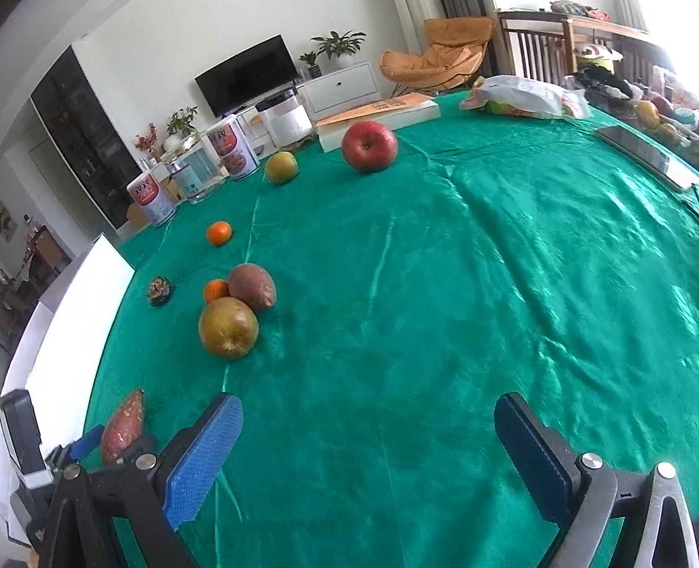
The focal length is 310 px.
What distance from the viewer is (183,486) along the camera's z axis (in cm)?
6.2

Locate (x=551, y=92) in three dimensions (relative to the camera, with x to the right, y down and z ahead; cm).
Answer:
(31.3, -31.6, 34.3)

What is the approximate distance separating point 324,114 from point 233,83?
3.072 ft

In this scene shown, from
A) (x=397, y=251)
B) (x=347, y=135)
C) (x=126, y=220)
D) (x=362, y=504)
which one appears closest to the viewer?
(x=362, y=504)

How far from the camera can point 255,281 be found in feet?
0.806

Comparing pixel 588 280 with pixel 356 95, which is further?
pixel 356 95

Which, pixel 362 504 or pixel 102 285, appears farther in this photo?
pixel 102 285

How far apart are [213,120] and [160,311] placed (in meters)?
2.921

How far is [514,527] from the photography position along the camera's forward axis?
0.100 metres

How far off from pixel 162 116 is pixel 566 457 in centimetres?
344.6

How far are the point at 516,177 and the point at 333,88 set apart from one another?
2638mm

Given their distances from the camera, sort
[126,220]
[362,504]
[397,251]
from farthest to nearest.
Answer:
[126,220]
[397,251]
[362,504]

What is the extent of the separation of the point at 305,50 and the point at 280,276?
285.1cm

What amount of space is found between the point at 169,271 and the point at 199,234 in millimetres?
76

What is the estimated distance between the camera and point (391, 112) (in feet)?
1.486

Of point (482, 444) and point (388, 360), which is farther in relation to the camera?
point (388, 360)

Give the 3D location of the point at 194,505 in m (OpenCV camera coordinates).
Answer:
(-0.047, 0.063, 0.064)

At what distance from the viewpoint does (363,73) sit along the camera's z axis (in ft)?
7.464

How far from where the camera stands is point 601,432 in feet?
0.364

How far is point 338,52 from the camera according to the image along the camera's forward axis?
216.8 cm

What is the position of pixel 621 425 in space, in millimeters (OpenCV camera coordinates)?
(151, 76, 107)

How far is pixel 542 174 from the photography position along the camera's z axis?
0.272 m

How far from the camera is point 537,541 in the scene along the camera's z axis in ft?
0.293
